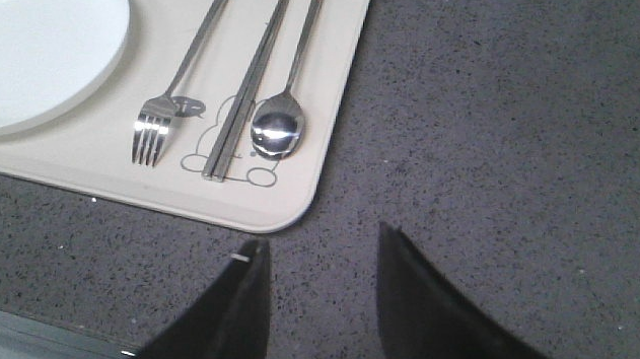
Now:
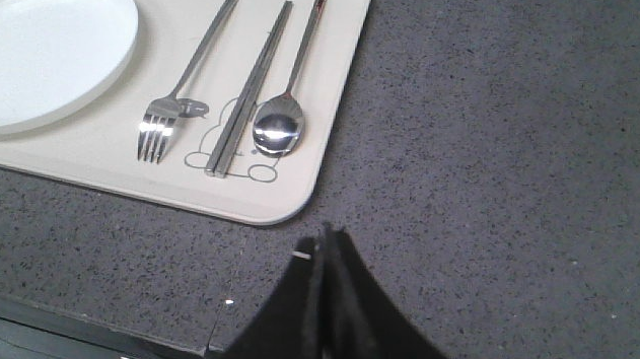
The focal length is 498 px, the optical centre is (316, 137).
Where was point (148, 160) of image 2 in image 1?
[143, 163]
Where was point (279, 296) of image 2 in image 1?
on the gripper
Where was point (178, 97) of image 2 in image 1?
[173, 95]
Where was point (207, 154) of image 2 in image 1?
[204, 157]
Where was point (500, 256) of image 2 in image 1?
[506, 264]
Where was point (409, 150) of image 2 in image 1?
[413, 151]
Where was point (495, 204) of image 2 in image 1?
[501, 209]
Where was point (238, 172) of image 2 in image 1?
[237, 176]
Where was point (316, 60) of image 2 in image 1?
[317, 53]
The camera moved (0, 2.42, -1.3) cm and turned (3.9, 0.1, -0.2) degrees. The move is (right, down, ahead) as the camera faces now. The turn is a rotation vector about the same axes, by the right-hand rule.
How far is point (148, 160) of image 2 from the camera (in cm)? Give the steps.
Same point in image 1: (143, 163)
Lens distortion: small
Corrected for the turn = (143, 163) rotated by (-3.9, -0.1, 0.2) degrees = (141, 197)
Shift in y = 197 − 160 = 37 px
Pixels from centre = 197 − 137 = 60 px
Depth = (focal length × move down − pixels from centre × move ahead) ÷ shift = (498 × 2.42 − 60 × (-1.3)) ÷ 37 = (1205.16 − (-78)) ÷ 37 = 1283.16 ÷ 37 = 34.7 cm
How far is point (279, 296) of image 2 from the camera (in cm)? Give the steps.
Same point in image 1: it moves with the camera, so can't triangulate
Depth ≈ 8.6 cm
